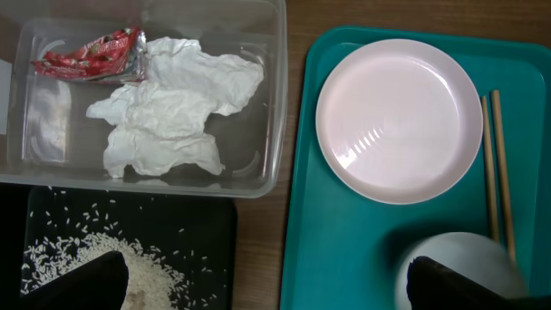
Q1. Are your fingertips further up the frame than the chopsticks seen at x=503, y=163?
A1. no

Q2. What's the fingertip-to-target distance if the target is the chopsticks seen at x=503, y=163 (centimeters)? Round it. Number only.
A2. 37

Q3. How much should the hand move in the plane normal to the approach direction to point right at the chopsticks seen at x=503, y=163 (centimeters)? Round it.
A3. 28 to the right, then 8 down

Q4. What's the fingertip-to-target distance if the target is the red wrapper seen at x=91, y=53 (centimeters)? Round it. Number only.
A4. 34

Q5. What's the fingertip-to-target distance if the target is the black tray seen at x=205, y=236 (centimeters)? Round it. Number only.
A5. 27

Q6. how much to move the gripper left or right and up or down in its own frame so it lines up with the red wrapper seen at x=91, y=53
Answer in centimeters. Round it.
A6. 20 to the left, then 4 up

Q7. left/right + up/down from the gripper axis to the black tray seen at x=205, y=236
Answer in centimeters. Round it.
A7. 7 to the left, then 16 down

